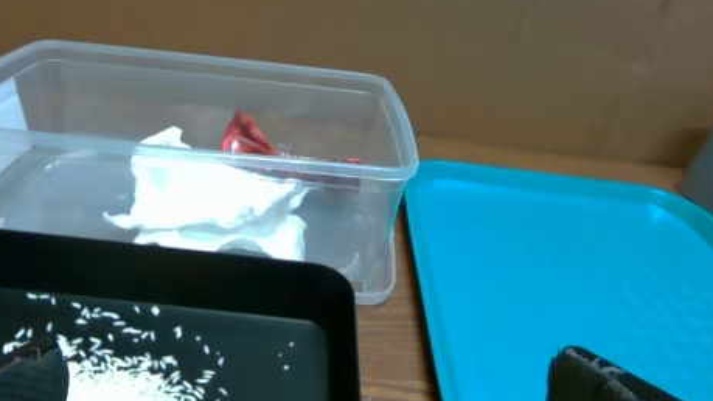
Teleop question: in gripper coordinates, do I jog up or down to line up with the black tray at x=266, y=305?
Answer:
Down.
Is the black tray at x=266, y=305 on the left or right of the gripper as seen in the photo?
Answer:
Left.
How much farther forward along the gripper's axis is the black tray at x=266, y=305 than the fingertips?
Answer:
About 18.8 centimeters.
